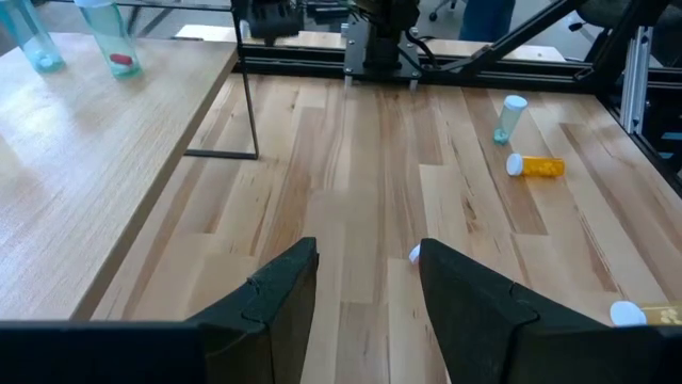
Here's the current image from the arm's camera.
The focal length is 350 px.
Operator: A robot reported the bottle at <515, 101> as the more distant object compared with the white cap at <629, 316>. Was that report accurate?
Robot: yes
Operator: In image coordinates where x increases rightward, what sign, negative or positive, does the horizontal displacement from the bottle at <515, 101> to the white cap at <629, 316> have?
Robot: positive
Operator: If the robot's leftward approach in the camera view was meant to end in line with the bottle at <515, 101>, which error did it make, overshot or stopped short?
Robot: overshot
Operator: Using a heat-style depth colormap where near is light and far is dark, would the bottle at <515, 101> or the white cap at <629, 316> be the lighter patch? Answer the bottle at <515, 101> or the white cap at <629, 316>.
Robot: the white cap
